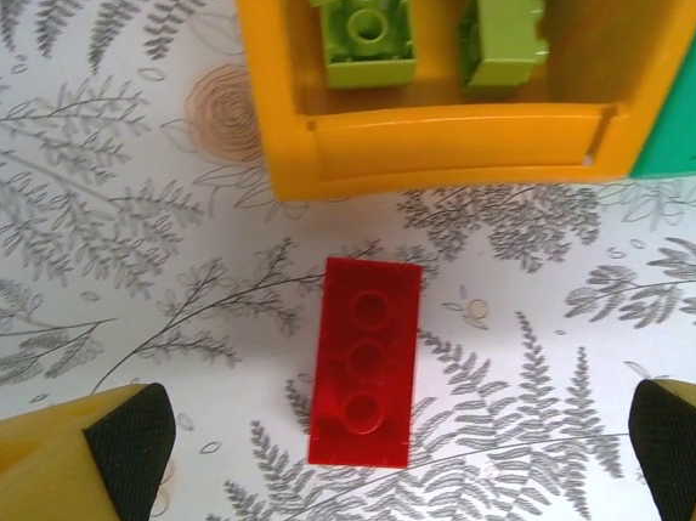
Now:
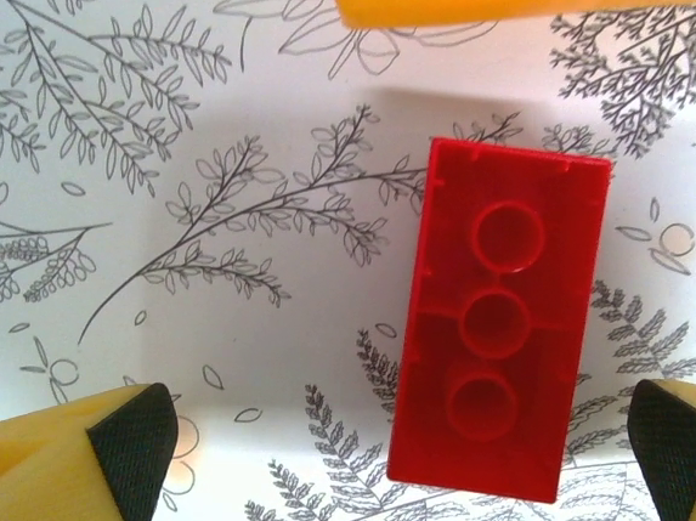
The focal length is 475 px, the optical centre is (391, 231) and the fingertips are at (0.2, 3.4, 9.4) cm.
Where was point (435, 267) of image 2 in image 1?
[331, 331]
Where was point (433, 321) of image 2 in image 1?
[331, 363]
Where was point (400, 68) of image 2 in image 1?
[309, 215]
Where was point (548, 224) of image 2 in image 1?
[392, 302]
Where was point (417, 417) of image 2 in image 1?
[324, 422]
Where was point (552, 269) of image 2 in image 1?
[396, 327]
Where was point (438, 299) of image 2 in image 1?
[333, 350]
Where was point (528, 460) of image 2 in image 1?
[391, 443]
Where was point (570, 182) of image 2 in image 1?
[402, 278]
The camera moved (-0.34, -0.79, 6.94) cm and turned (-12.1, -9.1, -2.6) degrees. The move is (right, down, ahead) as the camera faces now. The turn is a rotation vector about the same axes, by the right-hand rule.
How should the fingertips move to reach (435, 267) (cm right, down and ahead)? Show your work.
Match in image 1: (331, 331)
Lens distortion: small
Corrected for the turn = (331, 331) rotated by (12.1, 9.1, 2.6) degrees = (405, 228)
Shift in y = 228 - 267 = -39 px
Pixels from centre = 228 - 231 = -3 px
Depth = (focal length × move down - pixels from centre × move ahead) / shift = (475 × (-0.79) - (-3) × 6.94) / (-39) = (-375.25 - (-20.82)) / (-39) = -354.43 / (-39) = 9.1 cm
Right of the camera = (x - centre x) × depth / focal length = (435 - 391) × 9.1 / 475 = 0.8 cm
Down from the camera = (y - centre y) × depth / focal length = (267 - 231) × 9.1 / 475 = 0.7 cm
Offset = (right, down, depth) - fingertips = (0.8, 0.7, 9.1) - (0.2, 3.4, 9.4) = (0.6, -2.7, -0.3) cm
Between the fingers? no
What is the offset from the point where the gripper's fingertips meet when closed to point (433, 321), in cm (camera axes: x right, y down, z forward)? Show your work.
Match in image 1: (331, 363)
Lens distortion: small
Corrected for the turn = (331, 363) rotated by (12.1, 9.1, 2.6) degrees = (404, 258)
Shift in y = 258 - 321 = -63 px
Pixels from centre = 258 - 231 = 27 px
Depth = (focal length × move down - pixels from centre × move ahead) / shift = (475 × (-0.79) - 27 × 6.94) / (-63) = (-375.25 - 187.38) / (-63) = -562.63 / (-63) = 8.9 cm
Right of the camera = (x - centre x) × depth / focal length = (433 - 391) × 8.9 / 475 = 0.8 cm
Down from the camera = (y - centre y) × depth / focal length = (321 - 231) × 8.9 / 475 = 1.7 cm
Offset = (right, down, depth) - fingertips = (0.8, 1.7, 8.9) - (0.2, 3.4, 9.4) = (0.6, -1.7, -0.5) cm
Between the fingers? maybe
